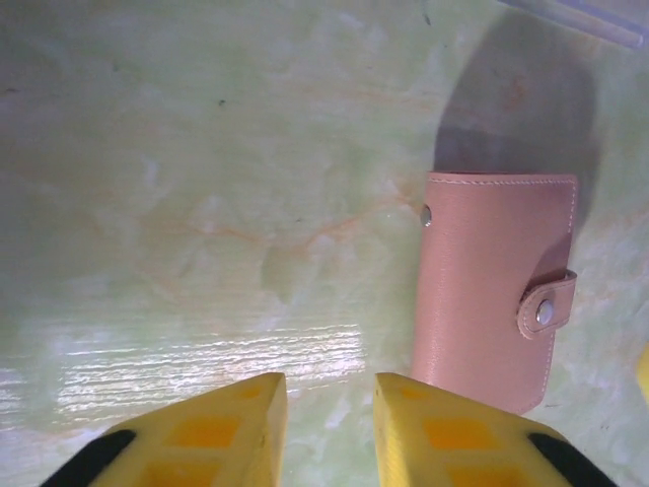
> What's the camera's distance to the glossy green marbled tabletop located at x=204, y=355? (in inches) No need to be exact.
5 inches.
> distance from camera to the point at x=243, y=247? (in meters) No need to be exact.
0.13 meters.
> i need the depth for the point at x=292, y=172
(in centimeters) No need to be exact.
13 centimeters.
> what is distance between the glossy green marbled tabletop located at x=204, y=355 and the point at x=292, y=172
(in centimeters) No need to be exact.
7 centimeters.
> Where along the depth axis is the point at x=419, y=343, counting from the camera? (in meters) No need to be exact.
0.15 meters.
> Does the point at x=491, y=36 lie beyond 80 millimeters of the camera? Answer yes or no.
Yes.
